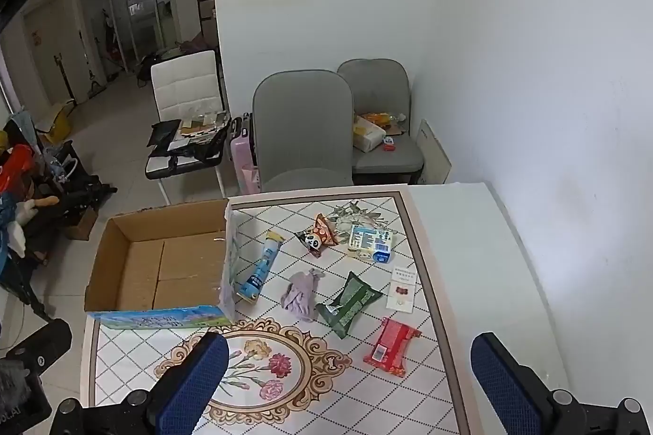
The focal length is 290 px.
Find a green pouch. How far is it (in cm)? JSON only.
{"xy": [358, 293], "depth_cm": 56.1}
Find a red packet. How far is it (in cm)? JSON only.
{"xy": [387, 355], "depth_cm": 51.0}
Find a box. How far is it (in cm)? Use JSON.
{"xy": [164, 266], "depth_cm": 58.3}
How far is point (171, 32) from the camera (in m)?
2.56
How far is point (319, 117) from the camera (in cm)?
101.1
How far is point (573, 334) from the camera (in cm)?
52.7
